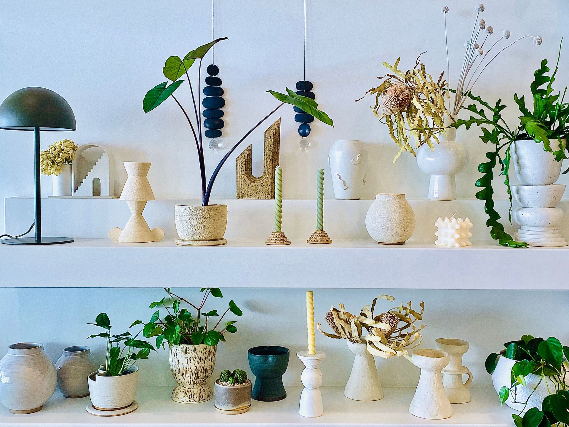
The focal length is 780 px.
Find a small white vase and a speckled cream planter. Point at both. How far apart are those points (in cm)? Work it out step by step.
Small white vase: pixel (442, 164), depth ≈ 255.0 cm
Speckled cream planter: pixel (192, 371), depth ≈ 253.2 cm
Offset in the image plane ≈ 105.3 cm
Depth offset = 255.0 − 253.2 = 1.8 cm
Straight-line distance = √(offset in the image plane² + depth offset²) = √(105.3² + 1.8²) = 105.3 cm
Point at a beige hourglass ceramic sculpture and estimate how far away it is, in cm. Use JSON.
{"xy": [136, 206], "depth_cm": 249.9}
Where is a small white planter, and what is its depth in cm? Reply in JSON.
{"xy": [348, 168], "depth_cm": 258.6}
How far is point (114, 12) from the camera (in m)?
2.684
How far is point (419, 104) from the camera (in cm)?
244.1
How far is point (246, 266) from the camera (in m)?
2.390
